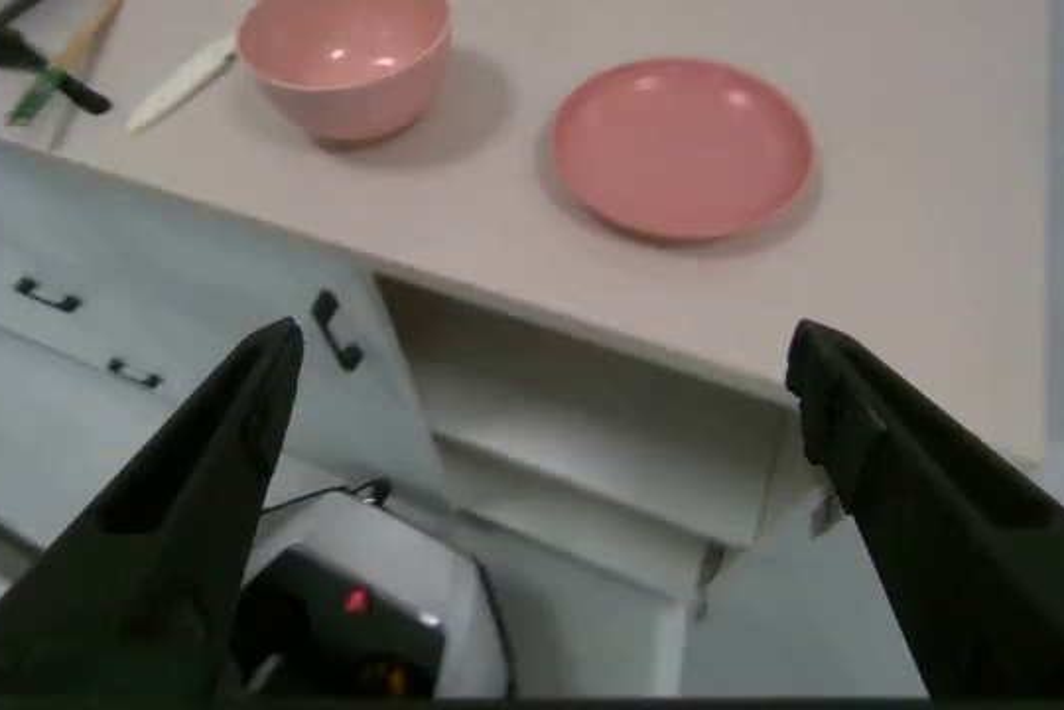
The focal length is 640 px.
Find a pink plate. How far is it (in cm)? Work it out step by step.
Pixel: (680, 137)
Opposite edges: (554, 150), (810, 150)
Apparent size = 810 - 554 = 256 px
Real size: about 16.7 cm
Depth = focal length * real size / apparent size = 640 * 16.7 / 256 = 41.8 cm
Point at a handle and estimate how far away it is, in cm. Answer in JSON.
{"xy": [347, 354], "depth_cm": 57.6}
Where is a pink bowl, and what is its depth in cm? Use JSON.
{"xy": [343, 58], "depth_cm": 49.2}
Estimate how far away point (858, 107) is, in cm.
45.3
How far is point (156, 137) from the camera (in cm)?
49.9
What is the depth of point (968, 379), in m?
0.34
